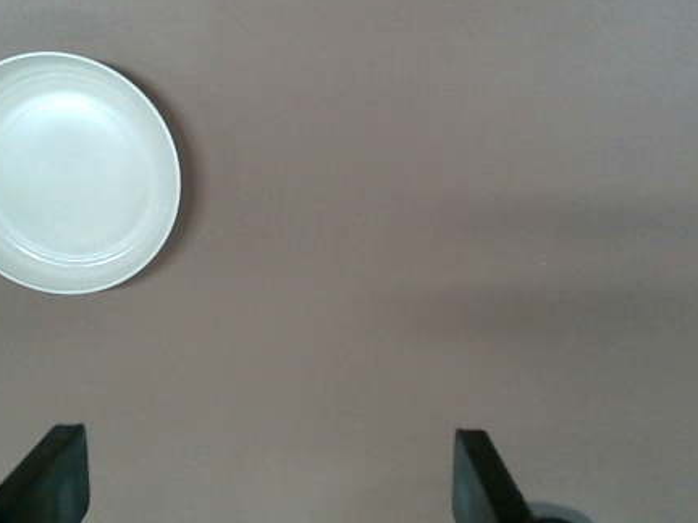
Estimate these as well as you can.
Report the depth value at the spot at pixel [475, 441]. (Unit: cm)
14.2 centimetres
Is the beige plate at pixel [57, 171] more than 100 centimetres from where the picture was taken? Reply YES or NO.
NO
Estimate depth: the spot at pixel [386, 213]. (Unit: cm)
53.1 centimetres
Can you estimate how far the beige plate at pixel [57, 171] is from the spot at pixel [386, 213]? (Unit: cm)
28.0 centimetres
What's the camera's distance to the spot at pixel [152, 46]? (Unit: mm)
484 millimetres
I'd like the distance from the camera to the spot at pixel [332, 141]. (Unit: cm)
51.2 centimetres
